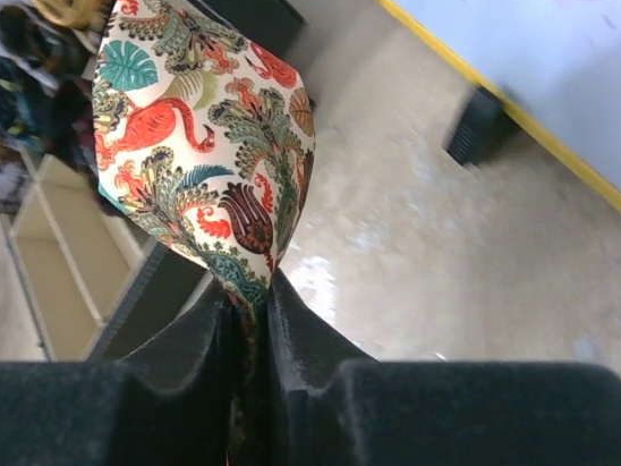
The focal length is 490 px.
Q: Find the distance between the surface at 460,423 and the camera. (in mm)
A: 33 mm
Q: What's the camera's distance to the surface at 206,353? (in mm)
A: 80 mm
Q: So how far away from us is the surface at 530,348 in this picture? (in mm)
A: 204 mm
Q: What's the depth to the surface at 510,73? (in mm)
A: 199 mm
